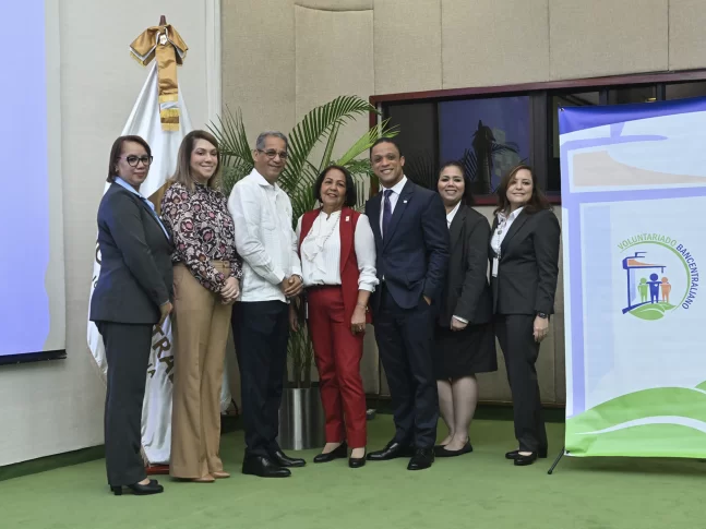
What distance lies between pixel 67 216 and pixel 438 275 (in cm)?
192

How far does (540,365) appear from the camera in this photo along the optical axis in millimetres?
6028

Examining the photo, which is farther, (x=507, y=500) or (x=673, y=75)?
(x=673, y=75)

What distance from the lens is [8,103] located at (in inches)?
169

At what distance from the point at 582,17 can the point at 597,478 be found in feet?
10.6

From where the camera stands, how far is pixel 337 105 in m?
5.36

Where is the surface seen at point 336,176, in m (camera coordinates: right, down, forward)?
(-0.08, -0.45, 4.63)

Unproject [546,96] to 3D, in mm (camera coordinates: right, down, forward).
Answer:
(1308, -1138, 6102)

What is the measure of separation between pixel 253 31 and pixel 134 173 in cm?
257

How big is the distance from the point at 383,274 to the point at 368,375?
2.13 metres

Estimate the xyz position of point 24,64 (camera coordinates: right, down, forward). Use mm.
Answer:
(-1597, -971, 4382)

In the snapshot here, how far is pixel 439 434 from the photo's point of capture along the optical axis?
546 cm

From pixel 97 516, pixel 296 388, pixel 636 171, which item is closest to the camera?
pixel 97 516

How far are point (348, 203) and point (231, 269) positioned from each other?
0.83 meters

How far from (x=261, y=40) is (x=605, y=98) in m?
2.37

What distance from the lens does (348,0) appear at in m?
6.62

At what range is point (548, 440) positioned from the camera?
17.1 feet

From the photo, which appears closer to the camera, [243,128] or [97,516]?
[97,516]

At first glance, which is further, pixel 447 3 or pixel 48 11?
pixel 447 3

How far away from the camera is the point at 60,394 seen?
4.57 metres

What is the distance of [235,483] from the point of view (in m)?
4.08

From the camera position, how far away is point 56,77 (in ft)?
15.0

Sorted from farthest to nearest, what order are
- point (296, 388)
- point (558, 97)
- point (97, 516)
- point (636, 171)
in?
point (558, 97)
point (296, 388)
point (636, 171)
point (97, 516)
